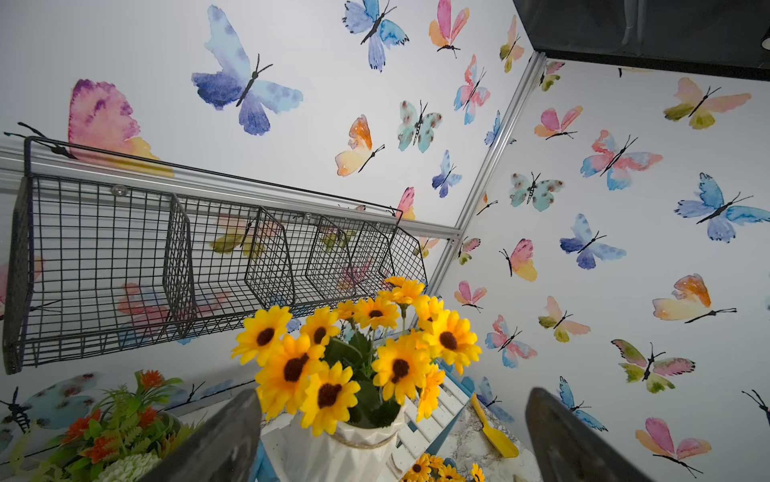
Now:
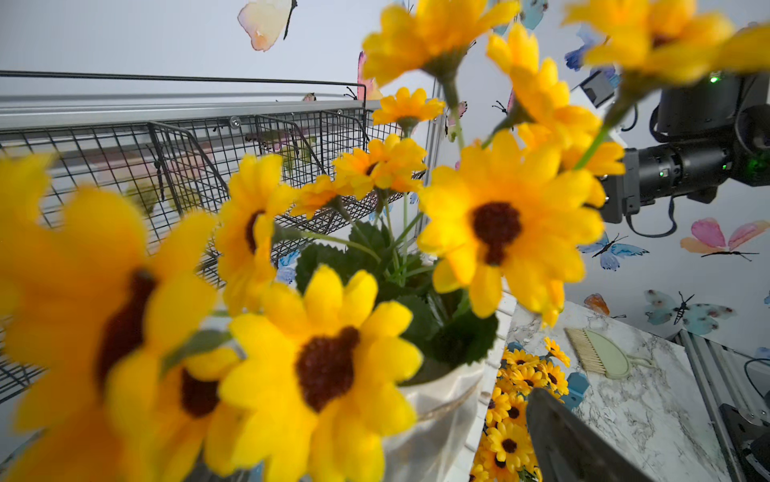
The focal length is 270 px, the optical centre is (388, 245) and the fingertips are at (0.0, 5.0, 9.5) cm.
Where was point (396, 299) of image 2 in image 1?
[358, 381]
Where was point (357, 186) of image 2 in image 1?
[362, 322]
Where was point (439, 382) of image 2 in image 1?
[366, 430]
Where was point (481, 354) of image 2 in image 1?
[389, 424]
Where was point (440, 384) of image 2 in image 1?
[366, 431]
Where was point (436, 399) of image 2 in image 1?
[361, 437]
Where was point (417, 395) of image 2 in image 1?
[353, 431]
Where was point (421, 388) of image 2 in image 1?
[357, 429]
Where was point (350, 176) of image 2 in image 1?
[361, 315]
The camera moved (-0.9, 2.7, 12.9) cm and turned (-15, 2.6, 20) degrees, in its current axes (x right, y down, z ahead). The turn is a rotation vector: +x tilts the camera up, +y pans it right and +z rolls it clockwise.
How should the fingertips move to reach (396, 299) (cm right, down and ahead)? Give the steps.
Same point in image 1: (358, 381)
Lens distortion: small, but non-square pixels can throw off triangulation
Depth by eye ≈ 11.4 cm
Right of the camera ≈ 0.4 cm
Down from the camera ≈ 2.1 cm
From the fingertips = (right, down, depth) - fingertips = (0.4, 2.1, 11.4) - (0.0, 5.0, 9.5) = (0.4, -2.9, 1.9) cm
Would closing now pinch that exact spot? no
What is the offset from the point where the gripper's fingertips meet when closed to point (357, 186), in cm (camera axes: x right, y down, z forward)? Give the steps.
Same point in image 1: (362, 322)
Lens distortion: small, but non-square pixels can throw off triangulation
Depth by eye ≈ 10.5 cm
Right of the camera ≈ -1.2 cm
Down from the camera ≈ -2.1 cm
From the fingertips = (right, down, depth) - fingertips = (-1.2, -2.1, 10.5) - (0.0, 5.0, 9.5) = (-1.2, -7.1, 1.0) cm
Would closing now pinch that exact spot? no
